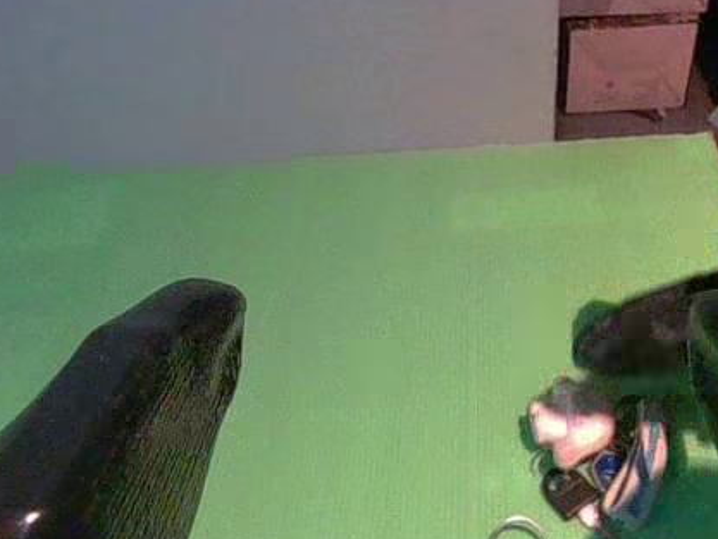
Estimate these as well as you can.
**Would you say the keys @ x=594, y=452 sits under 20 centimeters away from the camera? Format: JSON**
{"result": false}

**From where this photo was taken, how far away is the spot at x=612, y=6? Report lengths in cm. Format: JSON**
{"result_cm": 92.1}

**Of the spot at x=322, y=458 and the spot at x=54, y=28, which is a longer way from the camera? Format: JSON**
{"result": "spot at x=54, y=28"}

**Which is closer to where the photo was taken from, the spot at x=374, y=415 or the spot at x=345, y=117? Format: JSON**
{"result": "spot at x=374, y=415"}

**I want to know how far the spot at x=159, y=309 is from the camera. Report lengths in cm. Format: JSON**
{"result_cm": 8.6}

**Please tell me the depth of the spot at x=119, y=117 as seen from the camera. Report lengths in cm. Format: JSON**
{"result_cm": 52.7}

